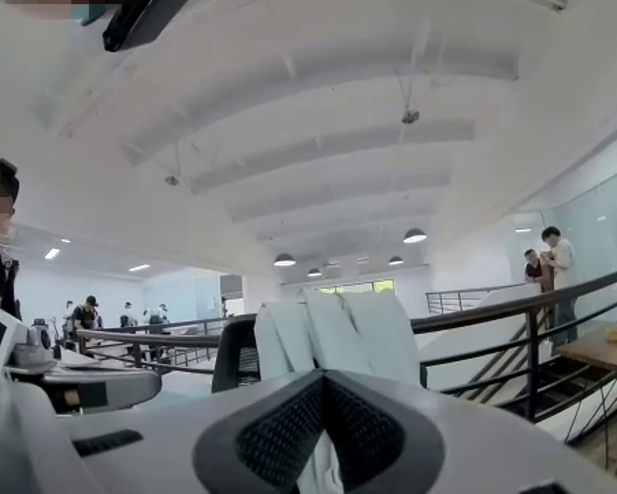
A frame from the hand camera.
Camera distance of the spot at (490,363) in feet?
6.3 feet
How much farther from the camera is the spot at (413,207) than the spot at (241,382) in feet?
16.1 feet
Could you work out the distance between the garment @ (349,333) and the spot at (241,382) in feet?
0.7 feet
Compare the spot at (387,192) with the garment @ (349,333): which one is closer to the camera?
The garment @ (349,333)
